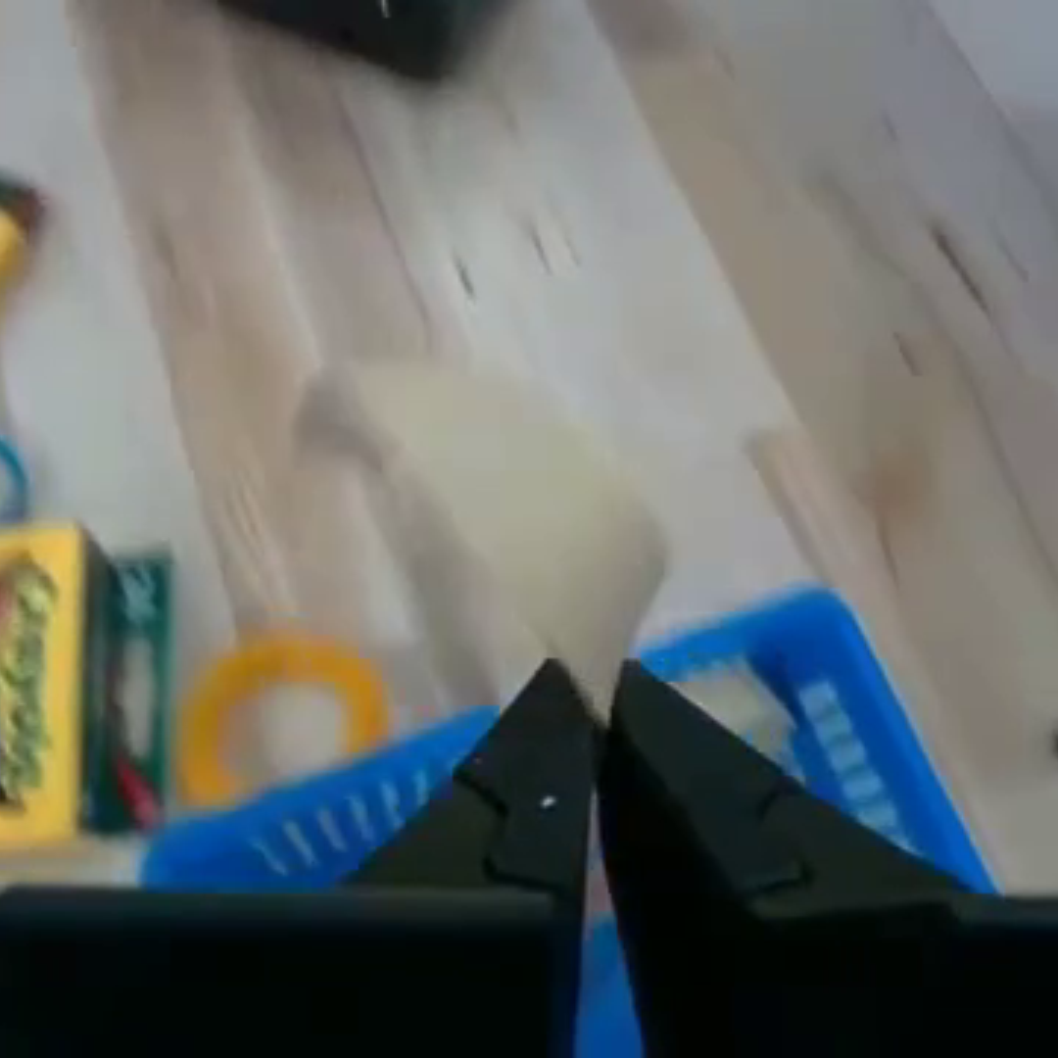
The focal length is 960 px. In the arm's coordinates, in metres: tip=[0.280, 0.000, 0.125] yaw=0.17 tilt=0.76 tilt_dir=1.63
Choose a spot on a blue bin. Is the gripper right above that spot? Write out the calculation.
Blue bin: at (806, 736)
Spot straight below the gripper: (486, 829)
Gap right in the image ≈ 0.073 m
Gap up in the image ≈ 0.019 m
Image right, in the arm's axes = (cos(yaw), sin(yaw)) = (cos(0.17), sin(0.17)) = (0.986, 0.169)
Image up, in the arm's axes = (-sin(yaw), cos(yaw)) = (-0.169, 0.986)
Move = gap right × image right + gap up × image up = 0.073 × (0.986, 0.169) + 0.019 × (-0.169, 0.986) = (0.069, 0.031) m
Goal = tip + move = (0.280, 0.000) + (0.069, 0.031) = (0.349, 0.031) m
Distance to move = √(0.069² + 0.031²) = 0.076 m
Lined up (within 0.02 m)? 0.076 ≥ 0.02, so no
